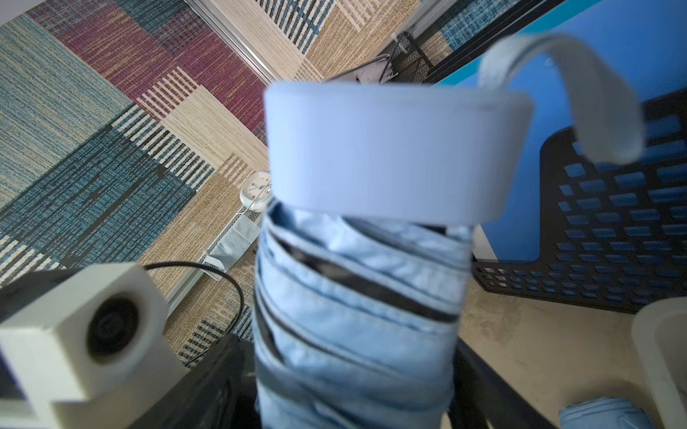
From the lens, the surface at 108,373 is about 75mm away.
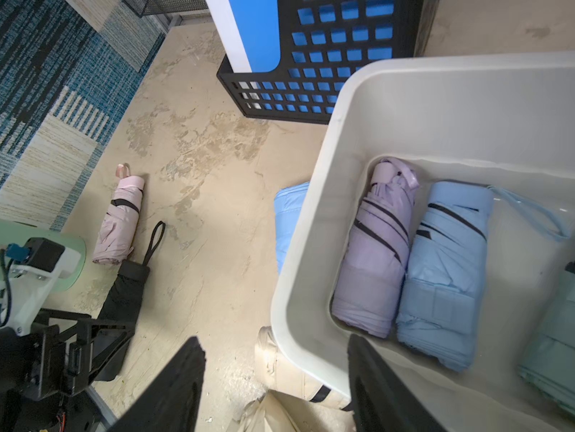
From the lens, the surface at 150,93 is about 568mm away.
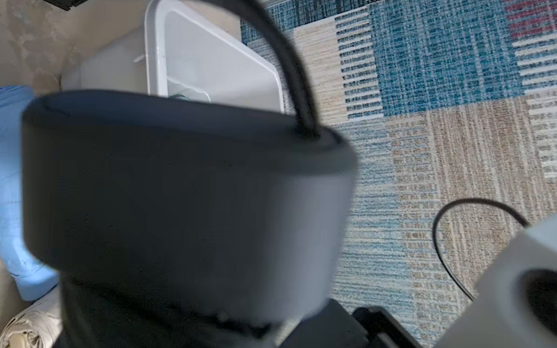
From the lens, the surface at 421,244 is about 715mm away.
